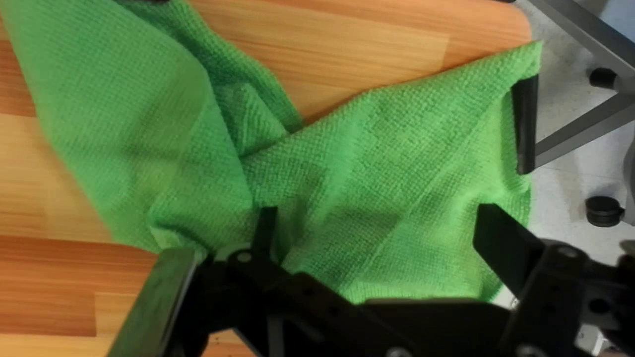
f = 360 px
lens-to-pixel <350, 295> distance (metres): 0.183
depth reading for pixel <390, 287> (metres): 0.185
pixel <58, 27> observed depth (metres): 0.135
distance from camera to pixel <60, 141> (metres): 0.151
